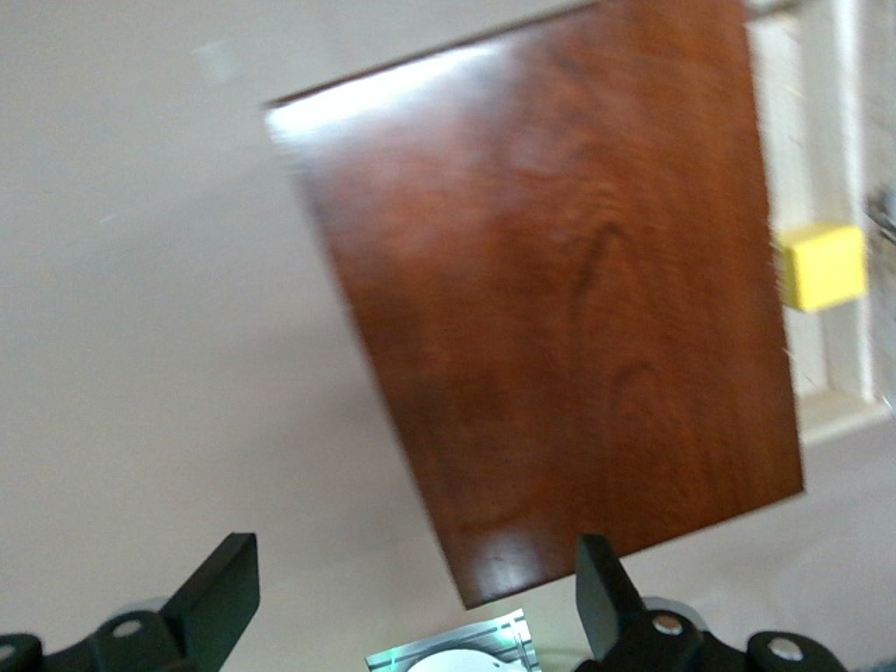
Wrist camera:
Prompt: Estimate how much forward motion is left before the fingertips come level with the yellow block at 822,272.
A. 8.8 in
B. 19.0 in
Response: A

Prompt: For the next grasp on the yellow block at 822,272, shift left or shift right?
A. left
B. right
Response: B

